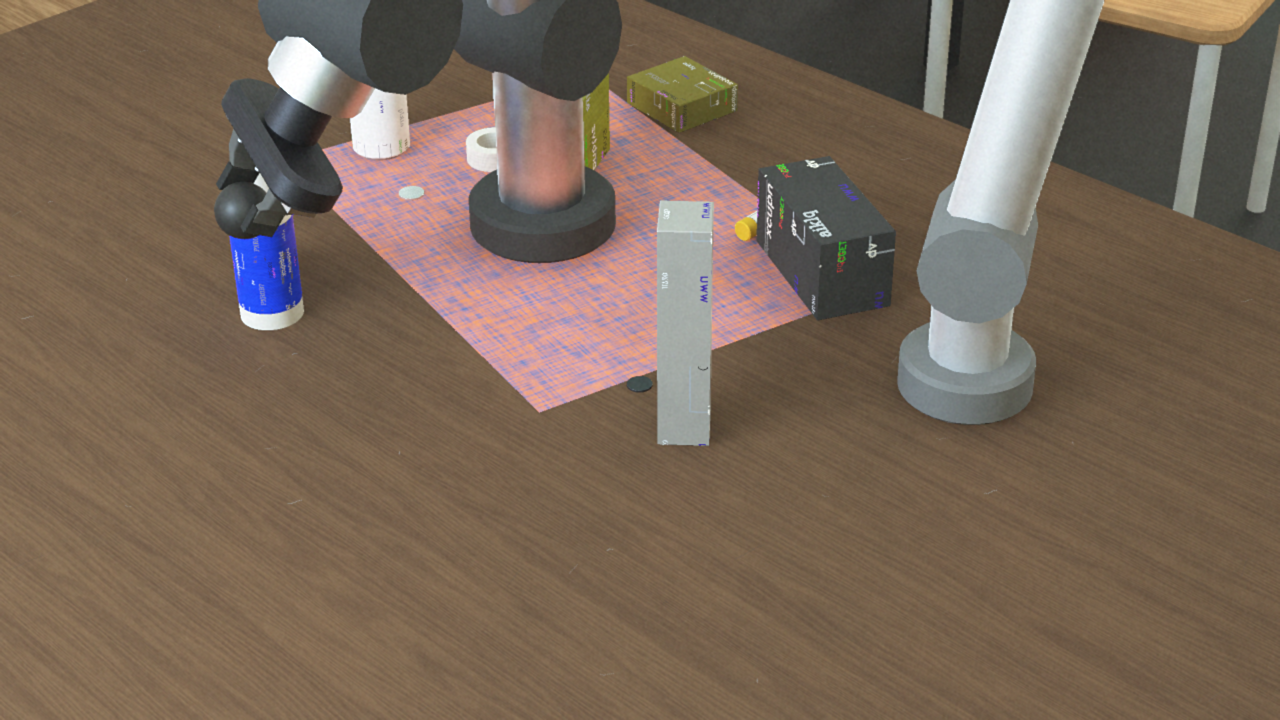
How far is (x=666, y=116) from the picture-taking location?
6.361ft

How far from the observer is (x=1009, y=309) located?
1482 millimetres

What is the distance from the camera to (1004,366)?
154.4 centimetres

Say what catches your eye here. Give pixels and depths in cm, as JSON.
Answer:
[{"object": "coin", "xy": [639, 384], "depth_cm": 158.5}, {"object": "box", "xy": [682, 94], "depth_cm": 193.5}]

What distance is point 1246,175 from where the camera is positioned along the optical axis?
3.226 m

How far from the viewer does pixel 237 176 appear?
1511mm

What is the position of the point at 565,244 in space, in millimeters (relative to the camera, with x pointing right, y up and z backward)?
(-63, 98, -1729)

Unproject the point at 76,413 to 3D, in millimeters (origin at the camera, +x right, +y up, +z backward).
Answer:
(-431, -41, -1562)

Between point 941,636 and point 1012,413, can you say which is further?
point 1012,413

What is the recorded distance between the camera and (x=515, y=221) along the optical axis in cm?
172.9

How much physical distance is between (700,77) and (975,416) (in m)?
0.569

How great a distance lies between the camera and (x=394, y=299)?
1694 millimetres

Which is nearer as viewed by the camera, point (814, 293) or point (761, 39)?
point (814, 293)

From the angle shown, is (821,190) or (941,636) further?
(821,190)

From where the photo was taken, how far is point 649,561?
4.630 feet

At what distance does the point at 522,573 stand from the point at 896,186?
2.040 feet

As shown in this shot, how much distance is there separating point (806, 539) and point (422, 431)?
1.016 feet

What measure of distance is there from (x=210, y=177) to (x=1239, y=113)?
6.838 feet
